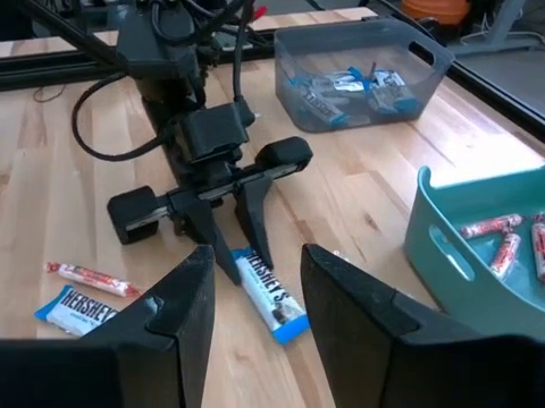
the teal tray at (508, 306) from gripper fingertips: 202 mm
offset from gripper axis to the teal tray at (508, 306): 158 mm to the right / 84 mm down
